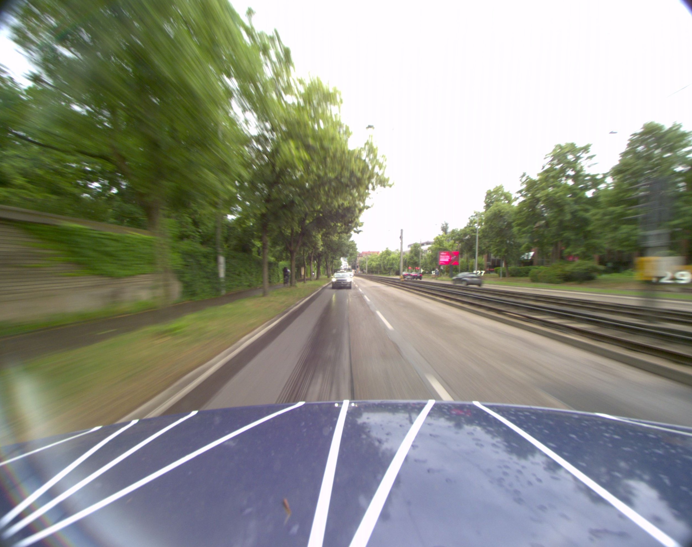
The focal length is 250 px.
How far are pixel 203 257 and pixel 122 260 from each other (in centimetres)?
453

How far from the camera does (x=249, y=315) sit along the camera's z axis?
808 centimetres

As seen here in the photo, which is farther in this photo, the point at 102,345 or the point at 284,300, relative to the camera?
the point at 284,300

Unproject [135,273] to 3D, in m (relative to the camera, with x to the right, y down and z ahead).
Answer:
(-6.84, -0.01, 8.23)

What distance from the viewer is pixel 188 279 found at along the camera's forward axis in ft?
35.1

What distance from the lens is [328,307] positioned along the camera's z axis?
11.2 metres

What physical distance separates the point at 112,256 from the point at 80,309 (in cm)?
163

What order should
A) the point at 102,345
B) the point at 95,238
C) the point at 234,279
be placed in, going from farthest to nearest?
the point at 234,279 > the point at 95,238 > the point at 102,345

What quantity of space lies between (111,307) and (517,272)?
4514cm

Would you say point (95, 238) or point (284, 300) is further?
point (284, 300)

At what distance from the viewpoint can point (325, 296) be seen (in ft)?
53.3

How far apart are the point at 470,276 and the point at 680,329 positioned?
62.1 ft

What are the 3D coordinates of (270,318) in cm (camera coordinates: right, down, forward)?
(-240, 143, 806)

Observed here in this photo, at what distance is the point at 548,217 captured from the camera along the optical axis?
28.9 meters

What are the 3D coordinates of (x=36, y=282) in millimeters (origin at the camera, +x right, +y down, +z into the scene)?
(-6861, 198, 5621)

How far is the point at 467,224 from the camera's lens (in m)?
48.0

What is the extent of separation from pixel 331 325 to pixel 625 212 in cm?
2772

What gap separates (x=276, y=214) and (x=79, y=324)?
7427 millimetres

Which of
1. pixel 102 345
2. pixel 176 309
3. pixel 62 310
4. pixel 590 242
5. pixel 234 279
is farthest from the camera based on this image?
pixel 590 242

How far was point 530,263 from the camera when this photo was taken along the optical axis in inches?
1780

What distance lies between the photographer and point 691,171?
18.4m

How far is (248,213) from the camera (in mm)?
9537

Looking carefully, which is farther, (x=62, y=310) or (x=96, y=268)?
(x=96, y=268)
